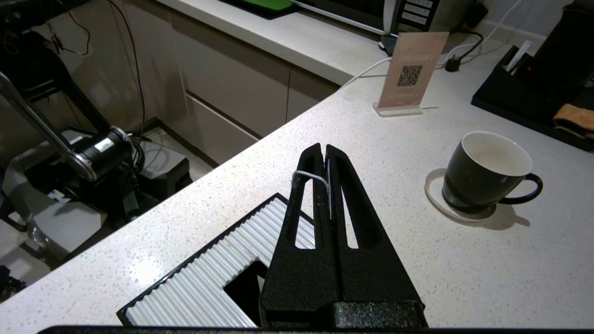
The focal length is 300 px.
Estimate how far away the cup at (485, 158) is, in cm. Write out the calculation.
Actual span ≈ 10.4 cm
Edges: (480, 131), (495, 204)
Span in the image = √((495 − 480)² + (204 − 131)²) = 75 px
Depth = focal length × actual span / span in the image = 300 × 10.4 / 75 = 41.6 cm
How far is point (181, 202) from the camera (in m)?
0.41
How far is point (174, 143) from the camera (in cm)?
168.3
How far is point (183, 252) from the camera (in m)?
0.36
